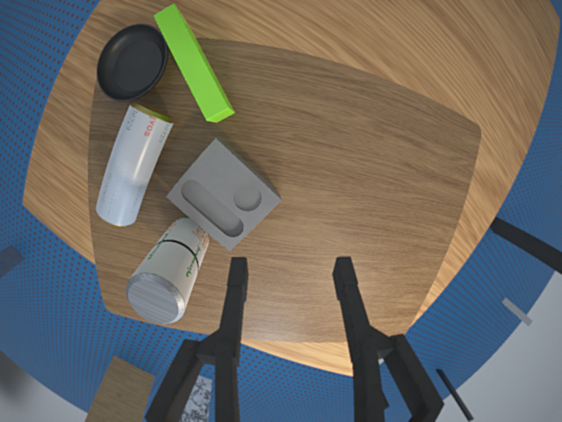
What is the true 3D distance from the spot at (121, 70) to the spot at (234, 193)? 21 cm
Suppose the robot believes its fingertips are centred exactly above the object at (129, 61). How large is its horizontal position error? 23 cm
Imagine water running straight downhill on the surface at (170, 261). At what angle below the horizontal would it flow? 90 deg
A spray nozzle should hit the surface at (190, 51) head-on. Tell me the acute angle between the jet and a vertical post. 0 deg
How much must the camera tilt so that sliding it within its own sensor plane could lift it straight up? 71 deg
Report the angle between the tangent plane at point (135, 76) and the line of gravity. 90 deg
